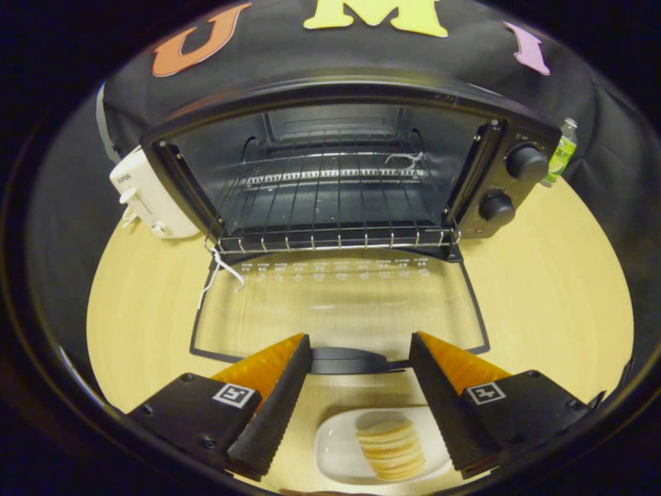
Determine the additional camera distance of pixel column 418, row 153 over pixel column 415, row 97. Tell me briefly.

Around 14 centimeters deeper.

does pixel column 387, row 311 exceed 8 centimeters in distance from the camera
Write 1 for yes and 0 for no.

1

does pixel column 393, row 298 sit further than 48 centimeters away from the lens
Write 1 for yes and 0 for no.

0

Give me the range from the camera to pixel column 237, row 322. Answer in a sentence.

I'd estimate 20 centimeters.

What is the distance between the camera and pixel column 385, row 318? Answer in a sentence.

That's 19 centimeters.

